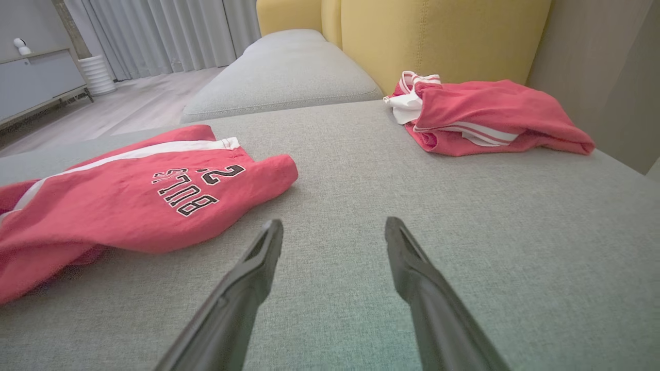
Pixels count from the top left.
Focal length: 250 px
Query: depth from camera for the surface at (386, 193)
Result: 23.1 centimeters
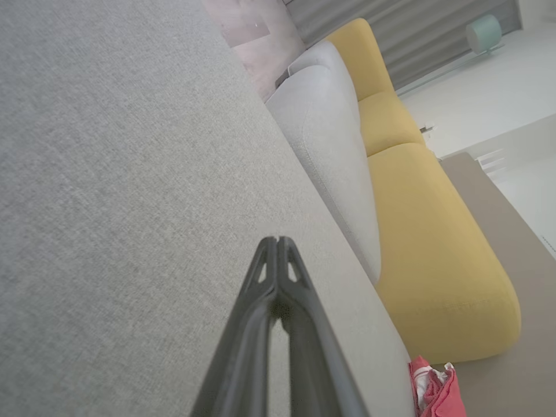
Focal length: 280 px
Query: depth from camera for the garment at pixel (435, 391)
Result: 52.5 centimeters
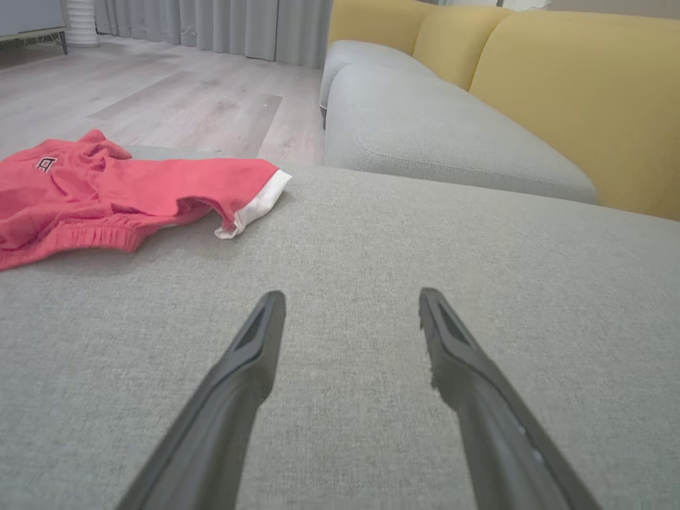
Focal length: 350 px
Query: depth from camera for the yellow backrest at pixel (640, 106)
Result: 70.4 centimeters
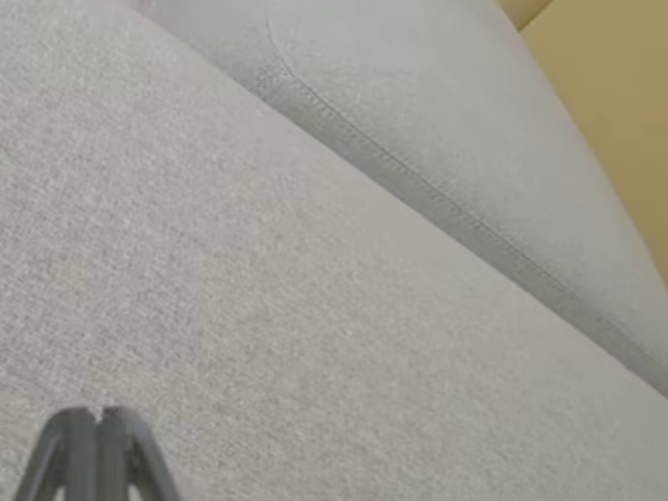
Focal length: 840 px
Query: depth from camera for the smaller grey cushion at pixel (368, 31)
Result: 79.8 centimeters
